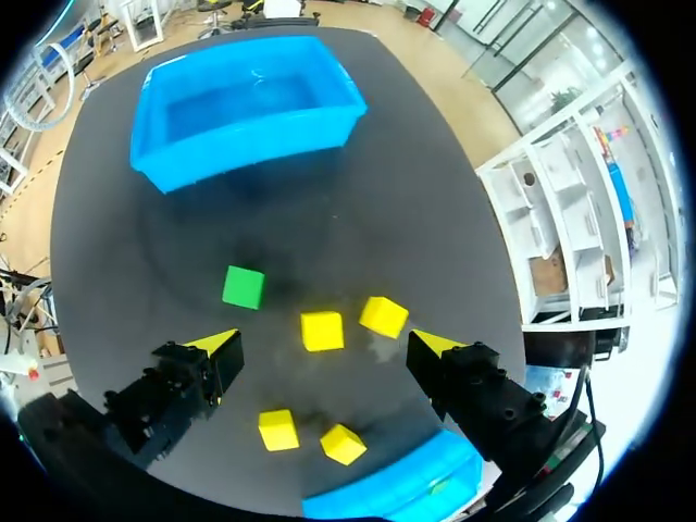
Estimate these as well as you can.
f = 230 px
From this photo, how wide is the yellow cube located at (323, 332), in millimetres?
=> 34 mm
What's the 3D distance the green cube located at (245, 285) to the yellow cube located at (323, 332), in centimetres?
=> 7.3 cm
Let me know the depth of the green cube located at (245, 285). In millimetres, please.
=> 174 mm
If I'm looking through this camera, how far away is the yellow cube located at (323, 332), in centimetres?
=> 17.9 cm
